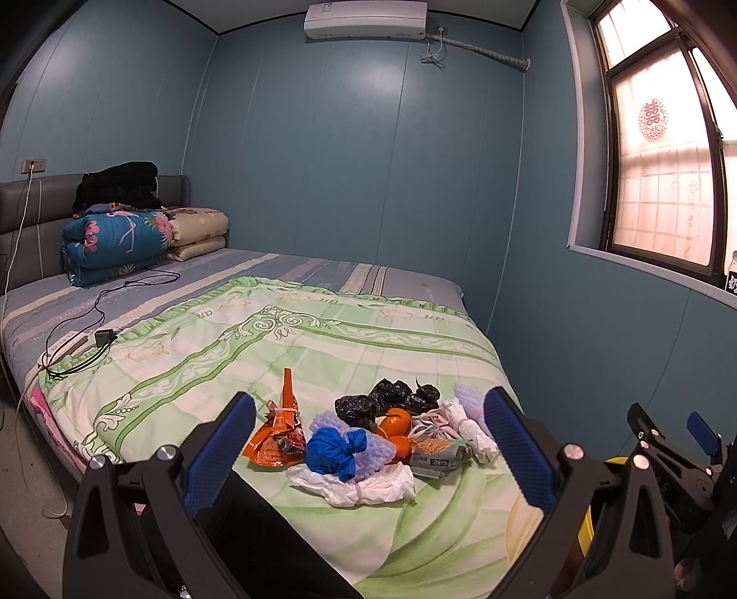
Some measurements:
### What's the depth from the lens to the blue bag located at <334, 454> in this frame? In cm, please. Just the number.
29

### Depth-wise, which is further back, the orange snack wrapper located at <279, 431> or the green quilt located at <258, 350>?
green quilt

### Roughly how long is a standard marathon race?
A standard marathon is about 42 kilometres, or just over 26 miles, long.

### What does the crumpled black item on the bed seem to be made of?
It seems to be made of thin plastic, like a bag.

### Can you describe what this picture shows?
It shows a bedroom with blue walls and a large bed, with crumpled bags and wrappers piled on its green and white cover, folded bedding near the headboard, and gripper jaws in the foreground.

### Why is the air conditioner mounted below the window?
It isn't below the window; the air conditioner is mounted high on the far wall, near the ceiling.

